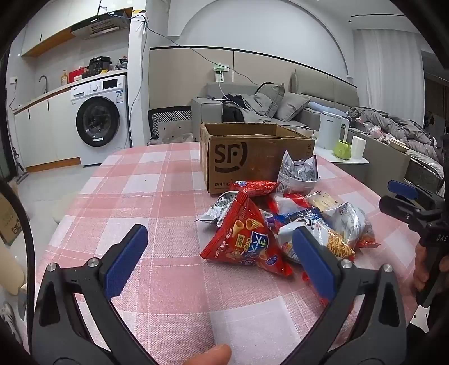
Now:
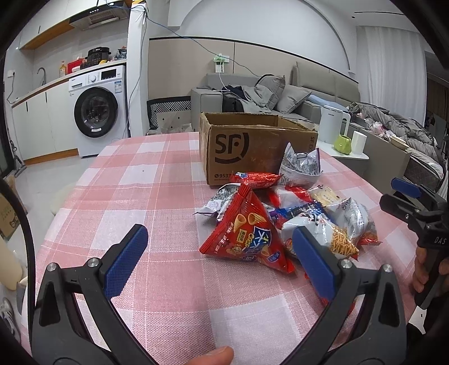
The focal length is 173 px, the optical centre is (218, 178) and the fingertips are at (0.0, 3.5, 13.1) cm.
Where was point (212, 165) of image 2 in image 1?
[212, 174]
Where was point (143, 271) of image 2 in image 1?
[146, 276]
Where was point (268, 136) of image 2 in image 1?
[266, 145]
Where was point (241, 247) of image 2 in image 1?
[240, 252]
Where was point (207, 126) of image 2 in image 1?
[206, 137]
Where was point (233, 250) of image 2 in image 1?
[232, 254]
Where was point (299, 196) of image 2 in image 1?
[297, 202]
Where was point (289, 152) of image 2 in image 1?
[287, 160]
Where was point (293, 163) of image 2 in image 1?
[290, 171]
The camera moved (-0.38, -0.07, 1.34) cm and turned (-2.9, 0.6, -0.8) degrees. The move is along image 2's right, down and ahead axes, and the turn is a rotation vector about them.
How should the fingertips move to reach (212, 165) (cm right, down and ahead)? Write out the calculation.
Same point in image 1: (212, 174)
Lens distortion: small
Without the rotation = (212, 174) rotated by (2.9, -0.6, 0.8) degrees = (210, 165)
Disparity in x = 210 − 212 = -2 px, too small to triangulate
Depth ≈ 35.9 cm
Right of the camera = (x − centre x) × depth / focal length = (212 − 218) × 35.9 / 173 = -1.2 cm
Down from the camera = (y − centre y) × depth / focal length = (165 − 178) × 35.9 / 173 = -2.7 cm
From the fingertips = (right, down, depth) − fingertips = (-1.2, -2.7, 35.9) − (0.0, 3.5, 13.1) = (-1.2, -6.2, 22.8) cm
Between the fingers? no
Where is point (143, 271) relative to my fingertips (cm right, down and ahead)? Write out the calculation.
Same point in image 1: (146, 276)
Lens distortion: too large to triangulate
Depth ≈ 20.4 cm
Right of the camera ≈ -10.8 cm
Down from the camera ≈ 13.4 cm
From the fingertips = (right, down, depth) − fingertips = (-10.8, 13.4, 20.4) − (0.0, 3.5, 13.1) = (-10.8, 9.9, 7.3) cm
Between the fingers? no
